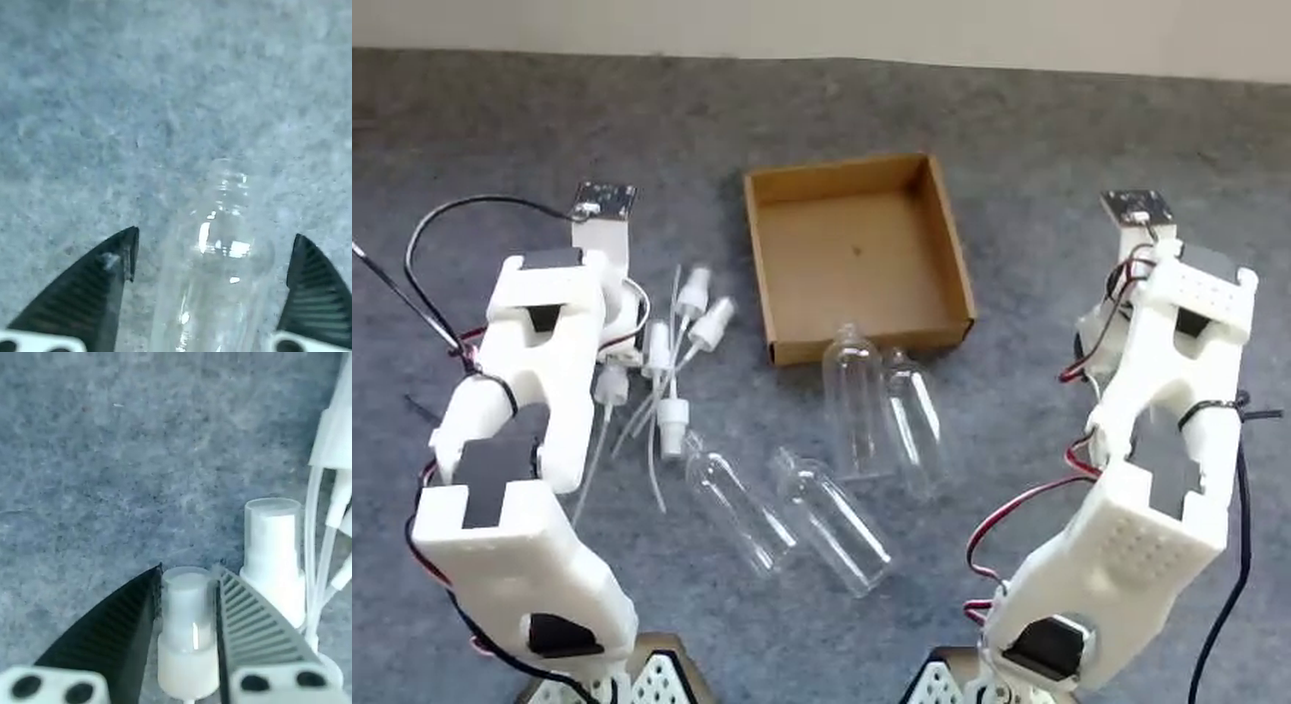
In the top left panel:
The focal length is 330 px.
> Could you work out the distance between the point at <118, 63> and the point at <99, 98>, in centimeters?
1.5 cm
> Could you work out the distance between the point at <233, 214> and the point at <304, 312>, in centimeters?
6.1 cm
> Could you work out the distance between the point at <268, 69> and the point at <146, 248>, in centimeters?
8.9 cm
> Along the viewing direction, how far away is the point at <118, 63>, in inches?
4.8 in
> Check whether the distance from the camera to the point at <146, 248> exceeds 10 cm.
yes
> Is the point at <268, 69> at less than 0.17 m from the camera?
yes
